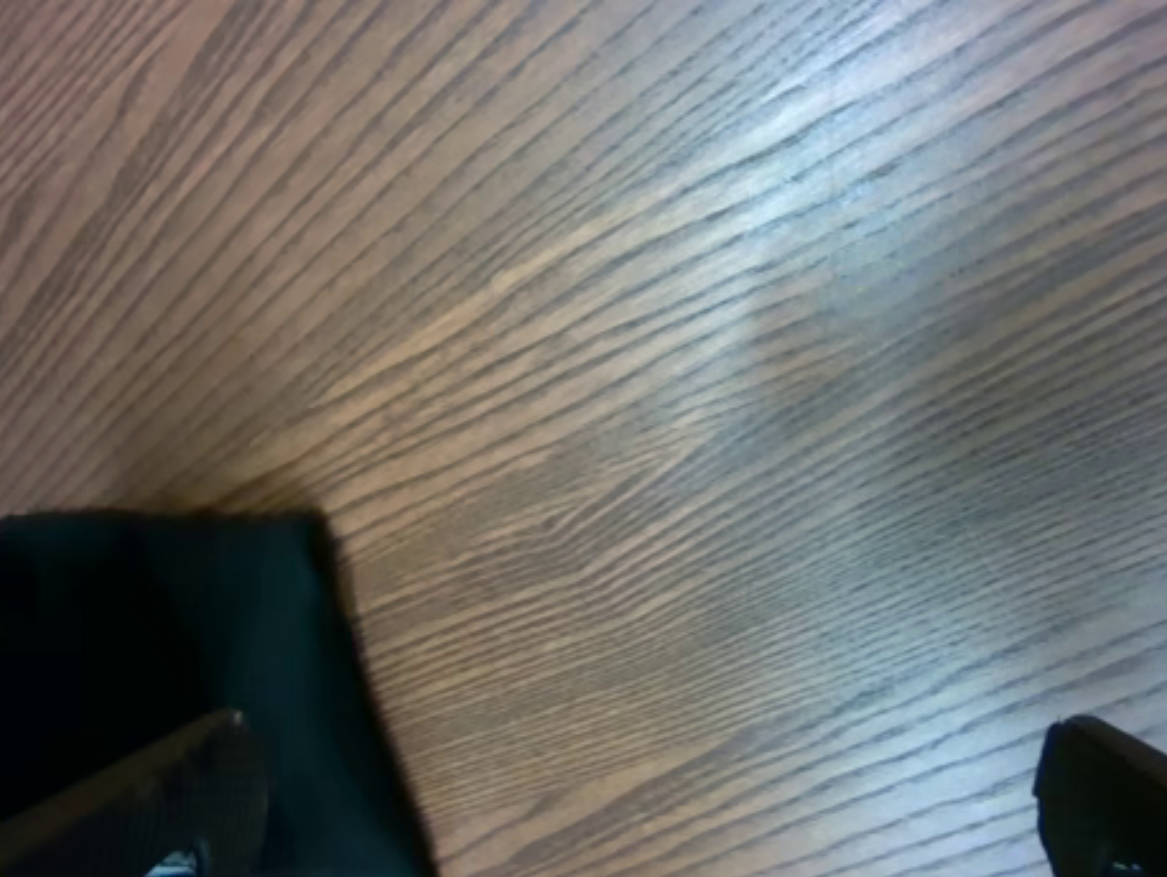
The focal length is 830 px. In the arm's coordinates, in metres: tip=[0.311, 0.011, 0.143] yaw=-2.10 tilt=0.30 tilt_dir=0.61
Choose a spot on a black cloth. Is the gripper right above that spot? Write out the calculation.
Black cloth: at (87, 625)
Going straight down, the gripper lands at: (800, 425)
Gap right in the image: about -0.266 m
Gap up in the image: about -0.099 m
Image right, in the arm's axes = (cos(yaw), sin(yaw)) = (cos(-2.10), sin(-2.10)) = (-0.505, -0.863)
Image up, in the arm's axes = (-sin(yaw), cos(yaw)) = (0.863, -0.505)
Move = gap right * image right + gap up * image up = -0.266 * (-0.505, -0.863) + (-0.099) * (0.863, -0.505) = (0.049, 0.280) m
New position = tip + move = (0.311, 0.011) + (0.049, 0.280) = (0.360, 0.291) m
Length of the move = sqrt(0.049^2 + 0.280^2) = 0.284 m
Lined up (within 0.02 m)? 0.284 >= 0.02, so no
